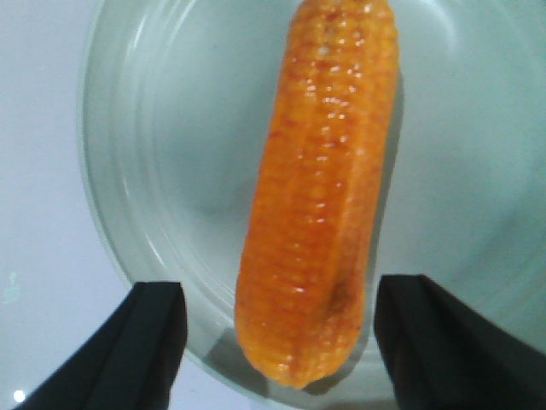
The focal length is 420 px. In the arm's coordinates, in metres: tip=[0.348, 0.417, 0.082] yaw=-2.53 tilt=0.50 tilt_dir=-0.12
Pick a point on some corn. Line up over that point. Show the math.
Corn: at (304, 260)
Where the gripper would land: (293, 300)
Error right in the image ≈ 0.004 m
Error up in the image ≈ 0.012 m
Image right, in the arm's axes = (cos(yaw), sin(yaw)) = (cos(-2.53), sin(-2.53)) = (-0.819, -0.574)
Image up, in the arm's axes = (-sin(yaw), cos(yaw)) = (0.574, -0.819)
Move = error right × image right + error up × image up = 0.004 × (-0.819, -0.574) + 0.012 × (0.574, -0.819) = (0.004, -0.012) m
New position = tip + move = (0.348, 0.417) + (0.004, -0.012) = (0.352, 0.405) m
Length of the move = √(0.004² + (-0.012)²) = 0.013 m
Lined up before moving (within 0.02 m)? 0.013 < 0.02, so yes
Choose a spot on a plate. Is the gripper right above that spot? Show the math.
Plate: at (182, 72)
Where the gripper would land: (293, 300)
Error right in the image ≈ -0.057 m
Error up in the image ≈ 0.081 m
Image right, in the arm's axes = (cos(yaw), sin(yaw)) = (cos(-2.53), sin(-2.53)) = (-0.819, -0.574)
Image up, in the arm's axes = (-sin(yaw), cos(yaw)) = (0.574, -0.819)
Move = error right × image right + error up × image up = -0.057 × (-0.819, -0.574) + 0.081 × (0.574, -0.819) = (0.093, -0.034) m
New position = tip + move = (0.348, 0.417) + (0.093, -0.034) = (0.441, 0.383) m
Length of the move = √(0.093² + (-0.034)²) = 0.099 m
Lined up (within 0.02 m)? 0.099 ≥ 0.02, so no
